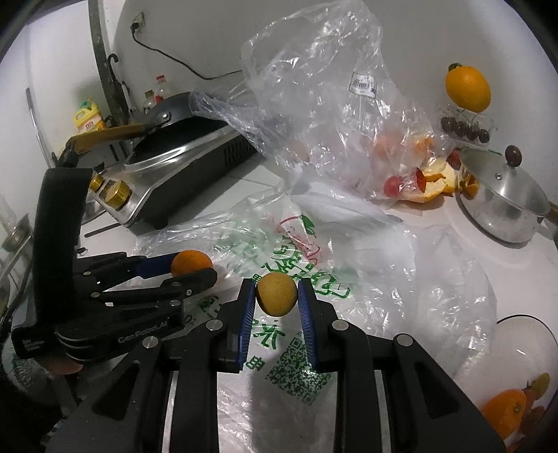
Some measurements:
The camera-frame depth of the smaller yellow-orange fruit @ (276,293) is 11 centimetres.
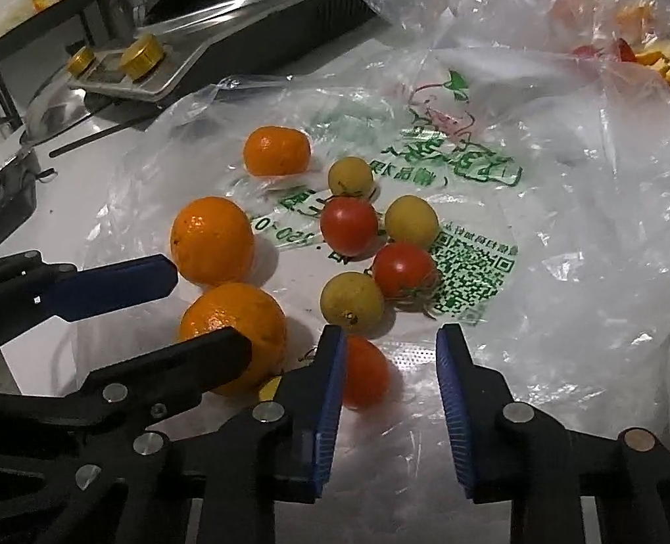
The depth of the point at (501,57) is 20 centimetres.
